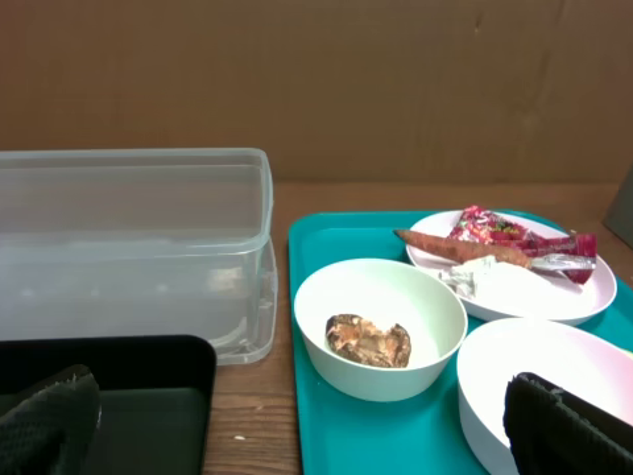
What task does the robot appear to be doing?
It seems to be clearing or sorting food scraps and rubbish from the dishes on a tray, perhaps into the nearby containers.
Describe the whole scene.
A teal tray on a brown wooden surface holds two white bowls and a pale plate; one bowl has a brown, shrivelled item in it, and the plate carries a carrot-like item, crumpled white material and red wrappers. To the left are a clear plastic container and a black container. Dark gripper jaws show at the bottom corners, and a plain brown backdrop stands behind everything.
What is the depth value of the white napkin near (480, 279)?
About 39.3 centimeters
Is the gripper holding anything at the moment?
No, the dark jaws at the bottom corners are apart with nothing gripped between them.
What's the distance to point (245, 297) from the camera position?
About 30.9 centimeters
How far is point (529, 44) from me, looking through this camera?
About 53.9 centimeters
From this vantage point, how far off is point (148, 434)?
About 25.9 centimeters
